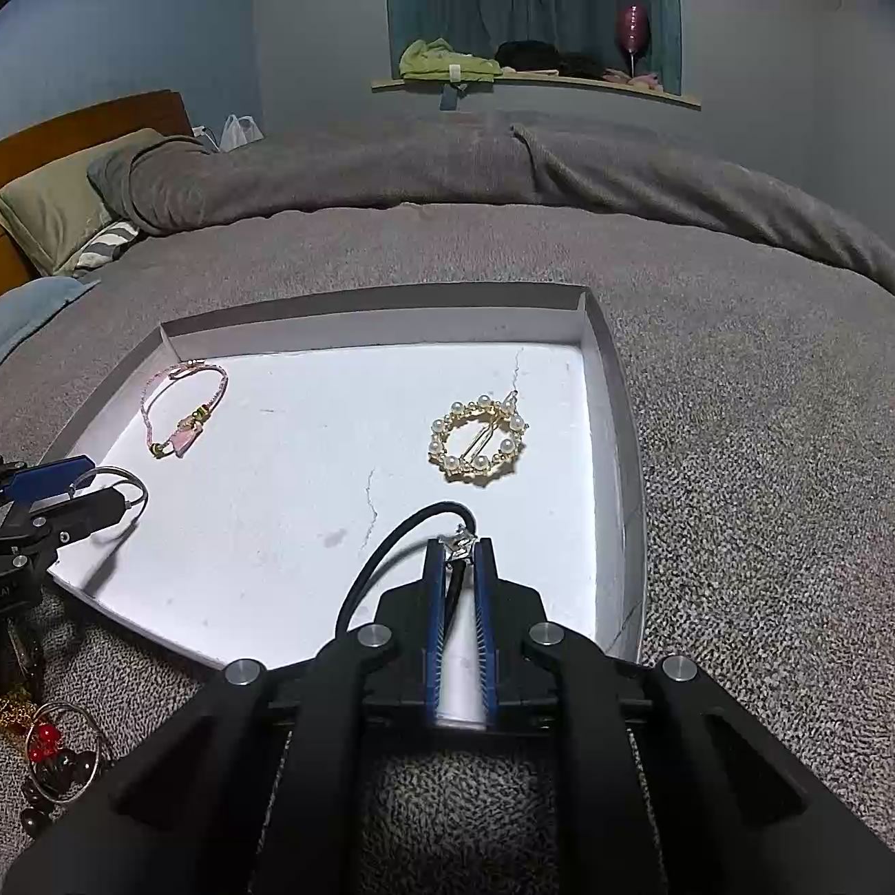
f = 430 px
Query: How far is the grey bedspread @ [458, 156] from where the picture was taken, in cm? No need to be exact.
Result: Approximately 53 centimetres
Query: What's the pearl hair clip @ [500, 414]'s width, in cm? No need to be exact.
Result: Approximately 4 centimetres
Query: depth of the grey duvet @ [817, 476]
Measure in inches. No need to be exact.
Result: Approximately 6 inches
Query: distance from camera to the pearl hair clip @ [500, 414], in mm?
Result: Approximately 189 millimetres
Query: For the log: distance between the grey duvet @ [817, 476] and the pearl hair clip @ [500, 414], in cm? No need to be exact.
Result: Approximately 16 centimetres
